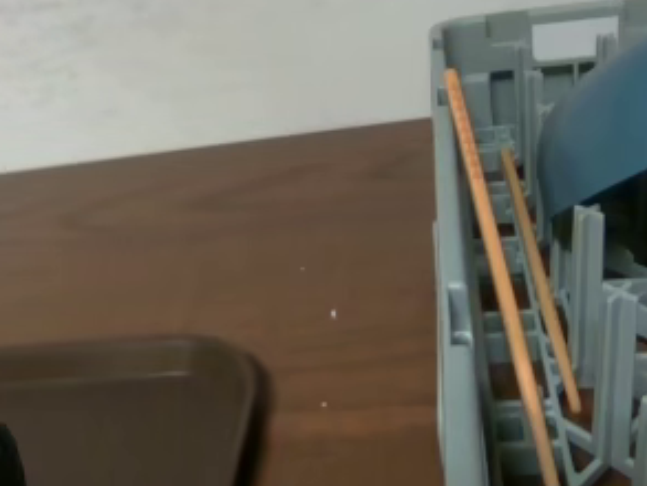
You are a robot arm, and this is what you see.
### Point column 338, row 418 is further than point column 533, row 462 by how much? Report lengths in inches.
2.4in

### Distance of point column 451, row 87 relative to point column 142, row 336? Report lengths in inches.
8.8in

### Can you estimate how far point column 345, row 250 is from point column 533, row 462? Report lengths in inches.
8.4in

### i need the depth for point column 303, row 381
Report lengths in inches.
14.4in

### What's the depth of point column 451, row 87 in this frame? Report lengths in inches.
14.6in

